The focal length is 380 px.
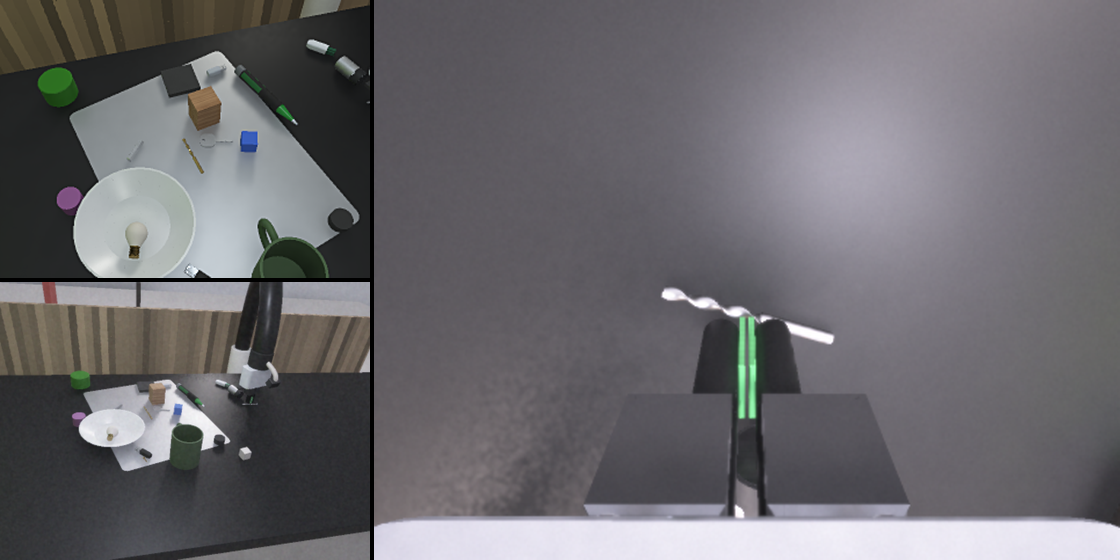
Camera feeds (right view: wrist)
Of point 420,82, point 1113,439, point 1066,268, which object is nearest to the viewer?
point 420,82

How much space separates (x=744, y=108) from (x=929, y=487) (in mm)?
156

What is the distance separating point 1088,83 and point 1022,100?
0.050 ft

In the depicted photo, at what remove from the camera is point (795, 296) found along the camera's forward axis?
0.112m

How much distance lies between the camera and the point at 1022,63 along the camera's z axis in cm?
8.7

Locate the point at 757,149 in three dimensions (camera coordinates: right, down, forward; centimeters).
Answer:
(0.3, -3.2, 9.4)

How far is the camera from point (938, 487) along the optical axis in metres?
0.150

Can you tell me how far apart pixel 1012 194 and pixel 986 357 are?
0.177 feet

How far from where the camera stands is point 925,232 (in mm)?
104

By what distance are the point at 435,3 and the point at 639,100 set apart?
0.146 feet

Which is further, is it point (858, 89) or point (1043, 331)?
point (1043, 331)

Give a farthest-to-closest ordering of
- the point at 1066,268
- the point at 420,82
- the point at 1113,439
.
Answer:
the point at 1113,439, the point at 1066,268, the point at 420,82

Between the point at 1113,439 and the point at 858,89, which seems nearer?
the point at 858,89

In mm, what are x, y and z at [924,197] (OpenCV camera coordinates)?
(47, -22, 100)

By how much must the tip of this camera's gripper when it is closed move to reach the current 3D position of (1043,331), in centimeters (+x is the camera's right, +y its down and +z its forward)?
(9.4, -0.1, 1.0)

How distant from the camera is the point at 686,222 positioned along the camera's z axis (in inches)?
3.98

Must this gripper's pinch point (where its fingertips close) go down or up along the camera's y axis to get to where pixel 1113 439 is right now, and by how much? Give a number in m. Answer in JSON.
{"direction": "down", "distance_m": 0.042}

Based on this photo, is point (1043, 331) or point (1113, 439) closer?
point (1043, 331)

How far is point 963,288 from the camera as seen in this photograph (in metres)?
0.112

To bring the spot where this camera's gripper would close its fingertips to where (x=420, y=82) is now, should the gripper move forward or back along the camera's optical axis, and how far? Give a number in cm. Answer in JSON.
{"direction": "back", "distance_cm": 2.4}

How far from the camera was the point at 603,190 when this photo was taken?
3.81 inches

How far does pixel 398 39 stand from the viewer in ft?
0.269

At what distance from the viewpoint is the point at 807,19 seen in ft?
0.271

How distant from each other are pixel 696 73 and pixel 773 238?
1.74 inches

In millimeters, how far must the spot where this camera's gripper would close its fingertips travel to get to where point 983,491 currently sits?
125

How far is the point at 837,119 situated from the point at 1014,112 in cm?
4.3

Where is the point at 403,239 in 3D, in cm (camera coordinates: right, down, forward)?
(-9.2, -1.1, 10.1)
